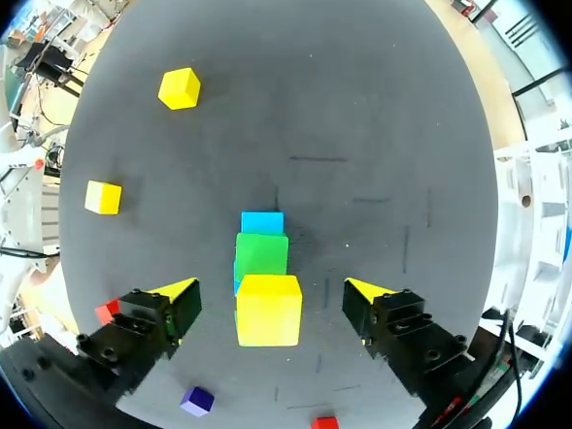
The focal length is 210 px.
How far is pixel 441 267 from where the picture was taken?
0.183 meters

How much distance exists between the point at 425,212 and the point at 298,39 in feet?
0.784

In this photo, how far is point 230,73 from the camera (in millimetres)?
171

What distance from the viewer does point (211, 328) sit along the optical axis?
0.569 feet

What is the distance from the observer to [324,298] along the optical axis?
6.99 inches

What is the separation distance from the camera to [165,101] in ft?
0.491

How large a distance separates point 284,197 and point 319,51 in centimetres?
17.1

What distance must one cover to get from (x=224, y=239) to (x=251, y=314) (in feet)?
0.322

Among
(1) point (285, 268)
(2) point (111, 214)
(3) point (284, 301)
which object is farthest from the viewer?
(2) point (111, 214)

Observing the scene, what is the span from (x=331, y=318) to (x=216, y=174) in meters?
0.174

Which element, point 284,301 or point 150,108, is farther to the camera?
point 150,108

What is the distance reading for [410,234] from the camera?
180 mm

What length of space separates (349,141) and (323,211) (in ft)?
0.229

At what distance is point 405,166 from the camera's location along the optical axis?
17.9 centimetres

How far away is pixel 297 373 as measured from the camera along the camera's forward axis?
0.584 ft

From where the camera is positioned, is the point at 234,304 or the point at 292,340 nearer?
the point at 292,340

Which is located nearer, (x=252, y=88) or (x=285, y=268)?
(x=285, y=268)

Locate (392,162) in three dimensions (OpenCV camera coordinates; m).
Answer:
(0.105, -0.050, 0.178)

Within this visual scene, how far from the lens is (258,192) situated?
6.85 inches

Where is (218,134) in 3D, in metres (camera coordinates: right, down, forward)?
(-0.062, -0.074, 0.172)

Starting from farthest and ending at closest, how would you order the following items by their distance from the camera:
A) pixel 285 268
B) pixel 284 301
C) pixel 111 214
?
pixel 111 214 > pixel 285 268 > pixel 284 301

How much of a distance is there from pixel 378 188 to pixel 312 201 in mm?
65

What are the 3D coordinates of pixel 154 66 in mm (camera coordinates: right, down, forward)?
(-163, -185, 167)
